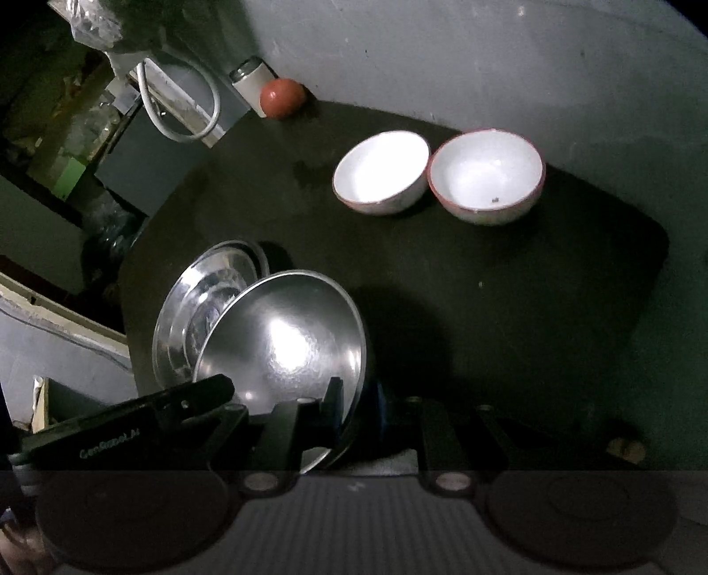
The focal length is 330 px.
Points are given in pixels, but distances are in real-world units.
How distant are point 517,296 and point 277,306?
5.80 inches

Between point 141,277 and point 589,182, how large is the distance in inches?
24.03

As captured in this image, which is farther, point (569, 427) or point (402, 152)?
point (402, 152)

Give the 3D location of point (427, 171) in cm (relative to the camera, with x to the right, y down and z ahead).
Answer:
(4.8, -9.2, 21.1)

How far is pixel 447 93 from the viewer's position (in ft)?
0.778

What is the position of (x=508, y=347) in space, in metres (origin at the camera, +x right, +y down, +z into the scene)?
(0.089, 0.026, 0.179)

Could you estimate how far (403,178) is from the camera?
0.246 metres

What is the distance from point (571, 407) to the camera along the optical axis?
0.147m

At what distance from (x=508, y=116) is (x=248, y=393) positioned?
27.5 centimetres

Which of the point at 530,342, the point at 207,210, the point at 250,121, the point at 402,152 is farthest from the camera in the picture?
the point at 250,121

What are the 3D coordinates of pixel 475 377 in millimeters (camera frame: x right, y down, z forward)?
(69, 43, 182)

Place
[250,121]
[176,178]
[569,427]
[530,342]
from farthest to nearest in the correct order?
[176,178] → [250,121] → [530,342] → [569,427]

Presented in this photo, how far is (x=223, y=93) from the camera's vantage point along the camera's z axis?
647 mm

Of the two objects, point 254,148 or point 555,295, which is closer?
point 555,295

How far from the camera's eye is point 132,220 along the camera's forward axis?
1416 millimetres

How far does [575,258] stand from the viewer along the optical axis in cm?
17.7

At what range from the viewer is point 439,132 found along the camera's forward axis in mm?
279

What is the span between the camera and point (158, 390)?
0.322 m

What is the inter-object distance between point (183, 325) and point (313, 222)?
17.8cm

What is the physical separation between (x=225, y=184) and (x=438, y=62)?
1.145ft

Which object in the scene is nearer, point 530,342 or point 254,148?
point 530,342

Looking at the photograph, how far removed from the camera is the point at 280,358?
0.189m

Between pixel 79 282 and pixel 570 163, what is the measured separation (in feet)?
7.126
